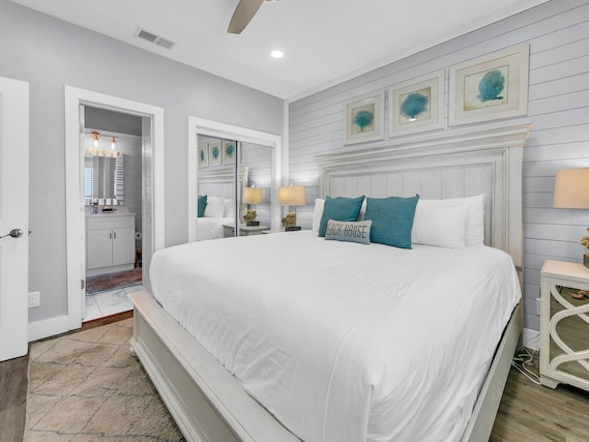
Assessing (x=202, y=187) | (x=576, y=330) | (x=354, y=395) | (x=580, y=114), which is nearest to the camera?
(x=354, y=395)

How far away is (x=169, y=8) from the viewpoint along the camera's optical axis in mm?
2438

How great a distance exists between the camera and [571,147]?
81.7 inches

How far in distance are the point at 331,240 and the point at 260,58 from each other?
219 centimetres

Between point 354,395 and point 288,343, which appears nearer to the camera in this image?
point 354,395

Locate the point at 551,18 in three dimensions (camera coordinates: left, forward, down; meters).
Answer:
(-1.93, 2.16, -1.52)

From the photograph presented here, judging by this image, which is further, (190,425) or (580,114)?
(580,114)

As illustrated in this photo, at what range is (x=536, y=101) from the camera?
2.24 meters

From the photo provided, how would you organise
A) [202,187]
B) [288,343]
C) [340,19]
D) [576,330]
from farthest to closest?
1. [202,187]
2. [340,19]
3. [576,330]
4. [288,343]

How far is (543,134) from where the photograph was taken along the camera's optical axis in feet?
7.21

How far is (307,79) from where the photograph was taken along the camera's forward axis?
12.3 feet

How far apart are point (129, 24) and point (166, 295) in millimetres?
2442

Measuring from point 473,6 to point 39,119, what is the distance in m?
3.63

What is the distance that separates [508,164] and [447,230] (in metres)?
0.74

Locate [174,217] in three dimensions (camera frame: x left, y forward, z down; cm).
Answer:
(134, 332, -3)

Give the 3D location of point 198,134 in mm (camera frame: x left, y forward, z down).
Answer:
(1140, 3508, -1032)

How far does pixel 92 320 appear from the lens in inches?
112

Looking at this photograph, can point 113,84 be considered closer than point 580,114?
No

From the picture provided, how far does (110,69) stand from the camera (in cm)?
281

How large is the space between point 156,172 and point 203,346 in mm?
2318

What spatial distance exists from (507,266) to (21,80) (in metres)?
3.89

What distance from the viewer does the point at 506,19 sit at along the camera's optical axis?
2373 mm

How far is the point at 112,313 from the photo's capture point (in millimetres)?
3039
